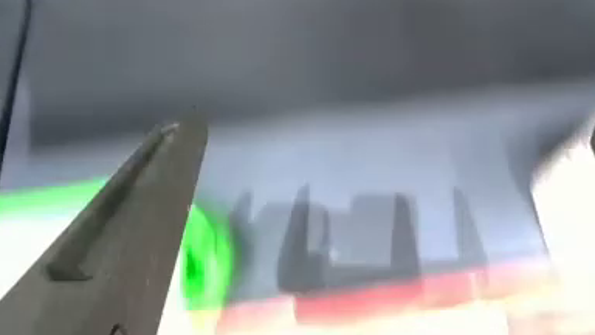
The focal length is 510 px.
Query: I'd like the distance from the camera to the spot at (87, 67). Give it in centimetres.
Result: 44.0
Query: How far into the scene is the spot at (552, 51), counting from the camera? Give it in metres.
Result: 0.409
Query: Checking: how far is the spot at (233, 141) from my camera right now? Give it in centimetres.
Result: 39.5
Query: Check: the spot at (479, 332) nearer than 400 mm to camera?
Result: Yes
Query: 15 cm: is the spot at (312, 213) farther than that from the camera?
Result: Yes
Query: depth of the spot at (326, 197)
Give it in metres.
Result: 0.367
